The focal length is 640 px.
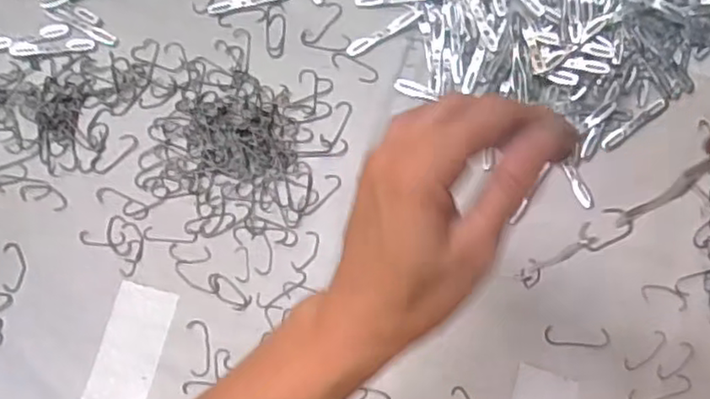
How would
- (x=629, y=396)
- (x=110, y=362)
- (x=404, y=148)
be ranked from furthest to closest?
(x=110, y=362), (x=629, y=396), (x=404, y=148)

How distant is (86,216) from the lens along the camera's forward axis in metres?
0.531

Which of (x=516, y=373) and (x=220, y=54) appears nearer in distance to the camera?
(x=516, y=373)

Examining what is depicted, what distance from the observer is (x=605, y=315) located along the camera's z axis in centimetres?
46.0

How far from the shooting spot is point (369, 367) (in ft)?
0.828

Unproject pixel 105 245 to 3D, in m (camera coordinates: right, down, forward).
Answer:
(-0.190, 0.038, 0.522)

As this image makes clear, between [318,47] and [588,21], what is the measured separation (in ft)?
0.741

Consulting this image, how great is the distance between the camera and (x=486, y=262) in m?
0.243

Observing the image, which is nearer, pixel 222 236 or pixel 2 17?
pixel 222 236

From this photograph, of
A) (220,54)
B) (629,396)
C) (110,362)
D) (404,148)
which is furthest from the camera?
(220,54)

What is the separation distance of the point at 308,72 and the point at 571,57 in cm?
21.7

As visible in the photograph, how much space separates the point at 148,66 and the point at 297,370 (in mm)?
388

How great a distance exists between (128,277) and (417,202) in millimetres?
345

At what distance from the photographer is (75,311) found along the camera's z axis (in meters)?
0.507

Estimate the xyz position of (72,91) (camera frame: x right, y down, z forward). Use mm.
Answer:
(-226, -84, 564)

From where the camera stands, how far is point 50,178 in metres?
0.545

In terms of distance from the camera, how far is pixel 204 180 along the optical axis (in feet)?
1.738

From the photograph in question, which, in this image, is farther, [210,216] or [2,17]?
[2,17]

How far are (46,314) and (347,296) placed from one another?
0.348m

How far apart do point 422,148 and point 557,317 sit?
0.917ft

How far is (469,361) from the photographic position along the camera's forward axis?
46.1cm

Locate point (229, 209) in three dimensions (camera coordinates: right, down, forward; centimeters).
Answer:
(-9.6, 1.0, 52.2)

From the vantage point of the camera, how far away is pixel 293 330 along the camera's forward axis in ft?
0.881
